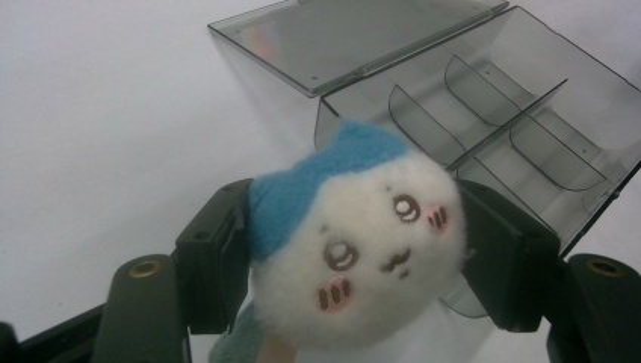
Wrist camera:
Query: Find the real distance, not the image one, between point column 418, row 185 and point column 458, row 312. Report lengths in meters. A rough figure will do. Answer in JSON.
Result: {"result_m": 0.12}
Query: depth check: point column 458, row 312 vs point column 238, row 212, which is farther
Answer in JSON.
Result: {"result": "point column 458, row 312"}
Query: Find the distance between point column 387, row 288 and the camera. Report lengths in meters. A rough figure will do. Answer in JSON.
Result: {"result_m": 0.07}
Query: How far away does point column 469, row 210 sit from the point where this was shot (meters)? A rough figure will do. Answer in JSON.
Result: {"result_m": 0.08}
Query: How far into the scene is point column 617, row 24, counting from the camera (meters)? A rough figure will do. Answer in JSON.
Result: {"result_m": 0.33}
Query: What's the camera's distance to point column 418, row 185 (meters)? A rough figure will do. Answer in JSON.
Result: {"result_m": 0.08}
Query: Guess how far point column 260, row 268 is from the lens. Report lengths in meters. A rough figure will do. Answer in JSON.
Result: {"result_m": 0.08}
